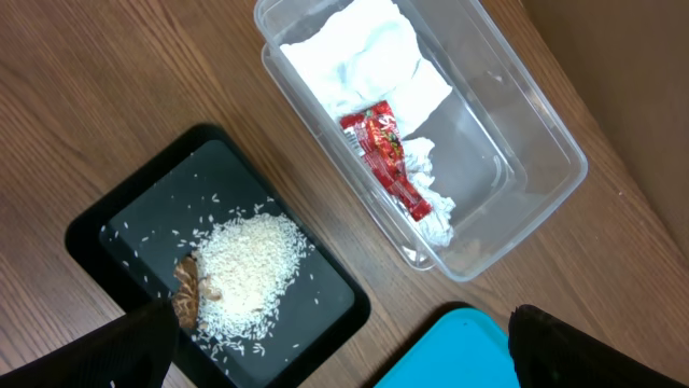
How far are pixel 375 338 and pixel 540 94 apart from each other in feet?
1.05

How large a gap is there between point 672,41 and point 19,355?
0.73 meters

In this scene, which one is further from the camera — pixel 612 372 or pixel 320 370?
pixel 320 370

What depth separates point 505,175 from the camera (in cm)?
44.0

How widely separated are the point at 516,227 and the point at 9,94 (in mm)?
534

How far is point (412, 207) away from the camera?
0.37 meters

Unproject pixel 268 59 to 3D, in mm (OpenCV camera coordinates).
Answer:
(-88, -153, 393)

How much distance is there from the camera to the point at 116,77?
0.37m

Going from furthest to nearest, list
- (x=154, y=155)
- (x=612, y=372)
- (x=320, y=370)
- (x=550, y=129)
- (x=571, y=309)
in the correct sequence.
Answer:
1. (x=571, y=309)
2. (x=320, y=370)
3. (x=154, y=155)
4. (x=550, y=129)
5. (x=612, y=372)

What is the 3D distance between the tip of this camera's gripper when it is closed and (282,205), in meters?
0.31

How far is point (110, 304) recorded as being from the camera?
36.6cm

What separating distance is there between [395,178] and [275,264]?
16.5 cm

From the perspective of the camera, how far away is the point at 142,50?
37.8cm

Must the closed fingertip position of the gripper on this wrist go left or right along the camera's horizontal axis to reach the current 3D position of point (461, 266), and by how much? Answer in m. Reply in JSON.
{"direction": "right", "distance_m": 0.117}

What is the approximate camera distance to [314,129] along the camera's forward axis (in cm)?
40.5

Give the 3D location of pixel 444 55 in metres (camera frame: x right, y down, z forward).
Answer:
(0.118, -0.170, 0.423)

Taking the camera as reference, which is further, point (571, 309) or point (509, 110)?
point (571, 309)

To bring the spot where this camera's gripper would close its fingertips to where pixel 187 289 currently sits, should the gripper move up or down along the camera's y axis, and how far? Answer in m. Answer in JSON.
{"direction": "down", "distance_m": 0.063}

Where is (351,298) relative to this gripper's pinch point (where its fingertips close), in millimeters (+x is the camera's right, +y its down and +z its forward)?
(6, 85, 313)

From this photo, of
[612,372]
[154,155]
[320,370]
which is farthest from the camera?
[320,370]

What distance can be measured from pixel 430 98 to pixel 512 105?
9.1 cm

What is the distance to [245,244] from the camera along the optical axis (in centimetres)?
38.9

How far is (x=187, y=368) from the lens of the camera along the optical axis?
1.211 feet

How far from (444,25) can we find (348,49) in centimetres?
11.2

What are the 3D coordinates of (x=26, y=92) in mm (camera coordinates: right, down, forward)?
(-333, -108, 360)

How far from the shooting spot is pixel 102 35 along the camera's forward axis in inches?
14.64

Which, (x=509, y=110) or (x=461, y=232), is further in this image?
(x=461, y=232)
